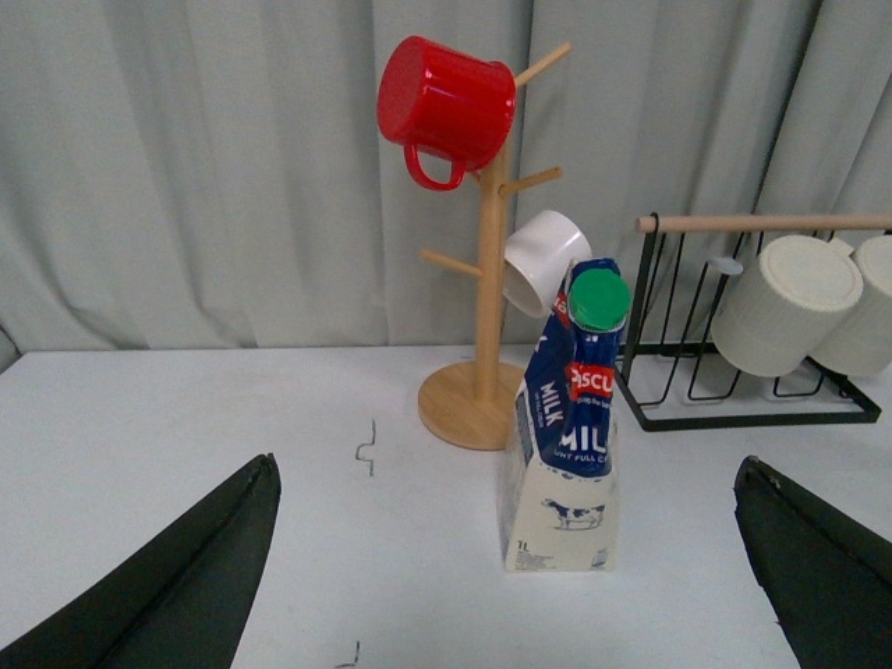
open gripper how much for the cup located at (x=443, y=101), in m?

0.089 m

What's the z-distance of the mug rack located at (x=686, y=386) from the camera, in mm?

554 mm

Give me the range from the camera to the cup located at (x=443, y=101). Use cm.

33.6 cm

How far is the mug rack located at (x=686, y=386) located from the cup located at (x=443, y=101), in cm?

37.6 cm

